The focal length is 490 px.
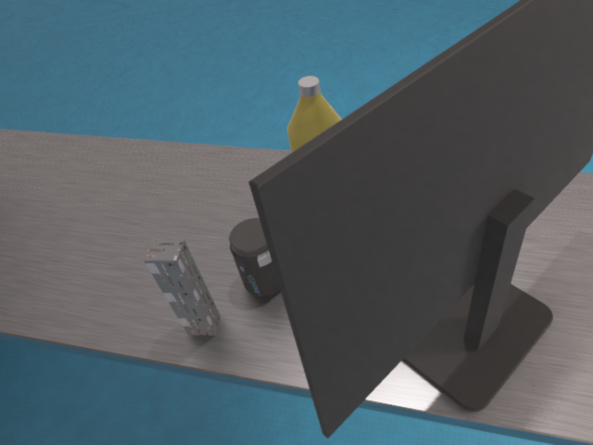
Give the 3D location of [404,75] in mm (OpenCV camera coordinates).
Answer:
(587, -798, 2612)

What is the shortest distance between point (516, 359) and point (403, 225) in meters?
0.414

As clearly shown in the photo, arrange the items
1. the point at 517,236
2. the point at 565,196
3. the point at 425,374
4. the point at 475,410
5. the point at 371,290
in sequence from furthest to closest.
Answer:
the point at 565,196 > the point at 425,374 > the point at 475,410 > the point at 517,236 > the point at 371,290

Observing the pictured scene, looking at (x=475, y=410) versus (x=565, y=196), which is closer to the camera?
(x=475, y=410)

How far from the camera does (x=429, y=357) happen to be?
70.5cm

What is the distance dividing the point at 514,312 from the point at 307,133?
42.0 centimetres

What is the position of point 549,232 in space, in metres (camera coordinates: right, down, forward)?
(0.452, 0.017, 0.839)

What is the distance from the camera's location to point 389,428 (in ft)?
4.456

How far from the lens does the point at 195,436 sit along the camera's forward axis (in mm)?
1438

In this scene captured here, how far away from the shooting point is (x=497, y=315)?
0.677m

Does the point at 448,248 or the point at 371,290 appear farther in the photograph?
the point at 448,248

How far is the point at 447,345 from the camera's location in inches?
28.06

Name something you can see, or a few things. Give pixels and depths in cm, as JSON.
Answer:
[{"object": "jar", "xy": [253, 258], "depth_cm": 76.5}, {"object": "box", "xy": [182, 286], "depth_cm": 70.6}, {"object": "monitor", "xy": [440, 205], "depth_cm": 42.6}]

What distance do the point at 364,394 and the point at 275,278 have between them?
1.043 ft

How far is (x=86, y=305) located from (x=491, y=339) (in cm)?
68.1

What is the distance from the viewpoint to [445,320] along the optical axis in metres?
0.742

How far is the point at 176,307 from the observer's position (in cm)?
75.0

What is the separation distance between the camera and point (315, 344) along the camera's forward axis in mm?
389
